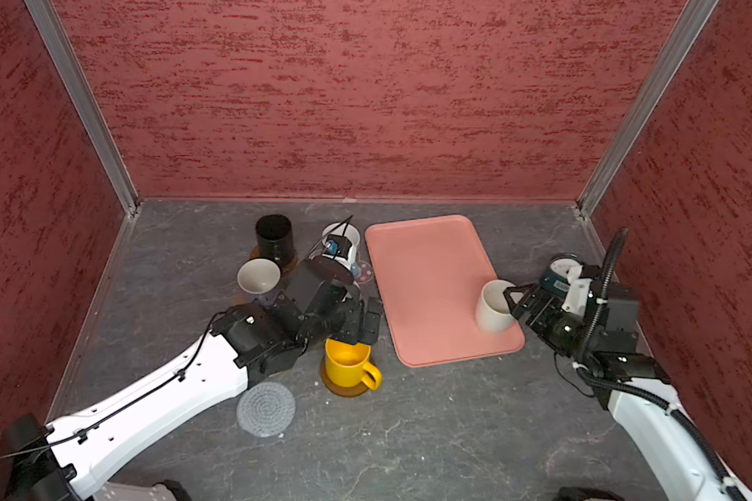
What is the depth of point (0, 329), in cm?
80.2
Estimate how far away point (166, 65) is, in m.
0.981
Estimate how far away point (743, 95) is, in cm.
79.4
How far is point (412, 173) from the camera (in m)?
1.197
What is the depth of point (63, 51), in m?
0.936
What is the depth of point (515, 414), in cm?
89.9
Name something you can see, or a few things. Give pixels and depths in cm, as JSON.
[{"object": "brown wooden round coaster", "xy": [346, 391], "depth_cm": 91.1}, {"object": "black mug", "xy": [274, 232], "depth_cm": 104.0}]
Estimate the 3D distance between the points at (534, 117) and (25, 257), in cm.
106.7
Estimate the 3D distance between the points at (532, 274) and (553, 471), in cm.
42.8
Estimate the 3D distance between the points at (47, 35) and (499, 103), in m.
0.918
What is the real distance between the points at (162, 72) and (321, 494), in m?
0.869
